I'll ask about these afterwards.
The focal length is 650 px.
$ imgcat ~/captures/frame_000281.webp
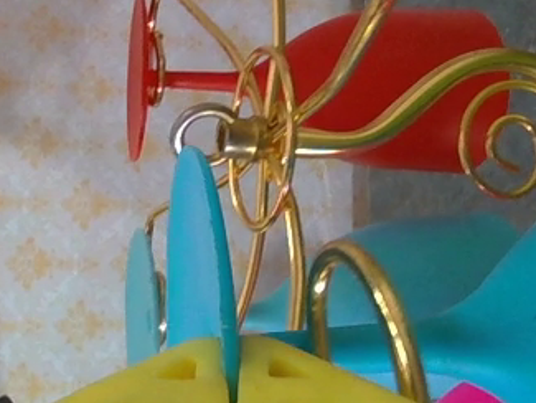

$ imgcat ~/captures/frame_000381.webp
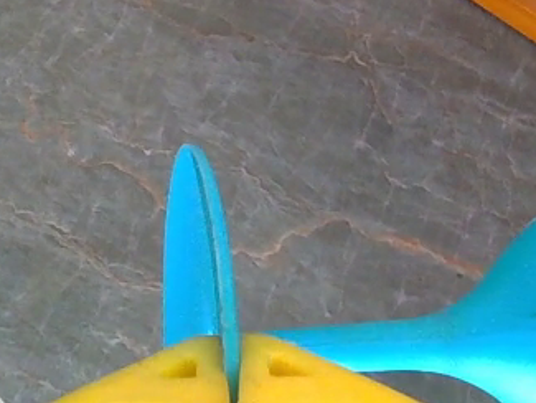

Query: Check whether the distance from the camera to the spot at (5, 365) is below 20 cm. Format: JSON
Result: {"value": false}
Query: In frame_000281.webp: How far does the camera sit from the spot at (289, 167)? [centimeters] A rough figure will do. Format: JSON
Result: {"value_cm": 19}
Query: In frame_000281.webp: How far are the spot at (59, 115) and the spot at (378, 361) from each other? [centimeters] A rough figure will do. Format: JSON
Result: {"value_cm": 72}
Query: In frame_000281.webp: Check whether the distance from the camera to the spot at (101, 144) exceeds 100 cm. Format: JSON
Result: {"value": false}
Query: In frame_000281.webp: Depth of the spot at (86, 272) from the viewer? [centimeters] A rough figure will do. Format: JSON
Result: {"value_cm": 78}
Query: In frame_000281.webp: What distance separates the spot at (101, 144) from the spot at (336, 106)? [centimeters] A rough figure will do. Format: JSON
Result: {"value_cm": 55}
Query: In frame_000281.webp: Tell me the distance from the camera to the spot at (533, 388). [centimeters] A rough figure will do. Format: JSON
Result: {"value_cm": 12}
